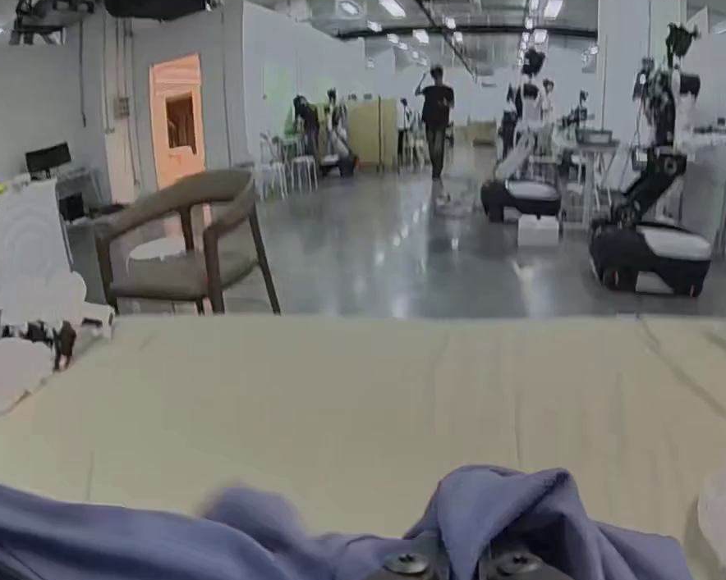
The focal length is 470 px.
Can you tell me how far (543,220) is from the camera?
3.273 m

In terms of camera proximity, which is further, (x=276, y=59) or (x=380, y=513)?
(x=276, y=59)

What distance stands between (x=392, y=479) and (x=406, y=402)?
0.176 metres

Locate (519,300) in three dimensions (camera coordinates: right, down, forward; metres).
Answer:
(0.812, 0.050, 2.338)

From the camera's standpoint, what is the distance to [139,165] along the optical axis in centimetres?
744.4

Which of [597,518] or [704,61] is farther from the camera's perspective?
[704,61]

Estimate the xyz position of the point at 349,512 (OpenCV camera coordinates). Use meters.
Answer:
(-0.025, 0.260, 0.513)

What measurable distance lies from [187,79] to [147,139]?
1.151m

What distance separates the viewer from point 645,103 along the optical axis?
7.006ft

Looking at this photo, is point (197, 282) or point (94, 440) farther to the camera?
point (197, 282)

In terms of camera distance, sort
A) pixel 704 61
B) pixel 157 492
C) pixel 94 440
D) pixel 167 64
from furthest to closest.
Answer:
pixel 167 64 → pixel 704 61 → pixel 94 440 → pixel 157 492

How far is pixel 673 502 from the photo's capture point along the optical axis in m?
0.428

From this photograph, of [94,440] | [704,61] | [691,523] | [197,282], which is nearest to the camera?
[691,523]

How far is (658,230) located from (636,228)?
0.152 meters

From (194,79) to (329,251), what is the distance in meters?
5.323

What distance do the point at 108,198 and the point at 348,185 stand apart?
4027 mm

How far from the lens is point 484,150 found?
7.124 metres

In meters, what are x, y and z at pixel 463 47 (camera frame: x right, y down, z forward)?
(1.467, -4.053, 7.013)

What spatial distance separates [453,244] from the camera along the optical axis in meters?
3.499

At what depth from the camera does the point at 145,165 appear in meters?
7.397

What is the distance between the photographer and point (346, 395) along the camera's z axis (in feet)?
2.483

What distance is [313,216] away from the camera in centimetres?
495.6

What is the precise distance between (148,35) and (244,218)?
23.830 ft
